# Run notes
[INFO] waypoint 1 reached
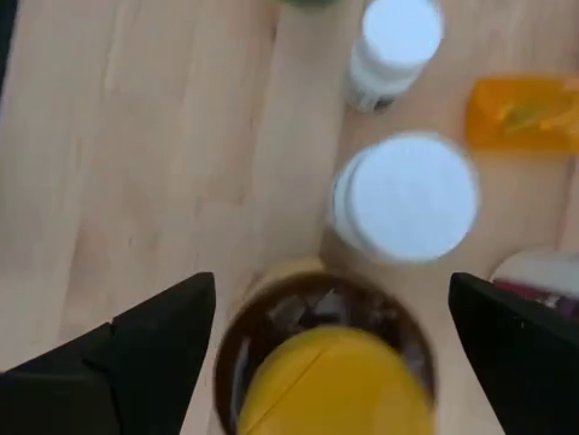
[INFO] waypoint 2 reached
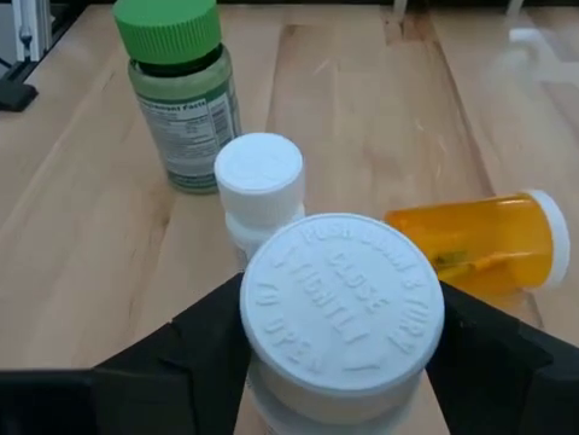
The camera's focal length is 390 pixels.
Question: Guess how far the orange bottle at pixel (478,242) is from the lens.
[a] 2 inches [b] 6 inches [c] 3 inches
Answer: b

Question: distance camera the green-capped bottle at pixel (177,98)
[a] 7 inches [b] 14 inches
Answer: a

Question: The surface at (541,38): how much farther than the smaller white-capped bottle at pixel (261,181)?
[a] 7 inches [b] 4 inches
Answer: a

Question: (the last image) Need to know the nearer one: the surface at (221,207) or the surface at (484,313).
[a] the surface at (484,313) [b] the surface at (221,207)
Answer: a

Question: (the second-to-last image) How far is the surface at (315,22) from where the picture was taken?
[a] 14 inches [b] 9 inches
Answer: b

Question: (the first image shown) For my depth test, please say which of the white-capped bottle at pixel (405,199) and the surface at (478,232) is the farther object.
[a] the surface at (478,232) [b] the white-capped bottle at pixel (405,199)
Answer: a

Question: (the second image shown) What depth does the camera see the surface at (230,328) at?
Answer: 3 inches

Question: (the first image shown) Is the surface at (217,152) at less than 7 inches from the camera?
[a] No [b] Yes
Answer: a

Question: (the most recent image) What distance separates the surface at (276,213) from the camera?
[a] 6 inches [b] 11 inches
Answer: a

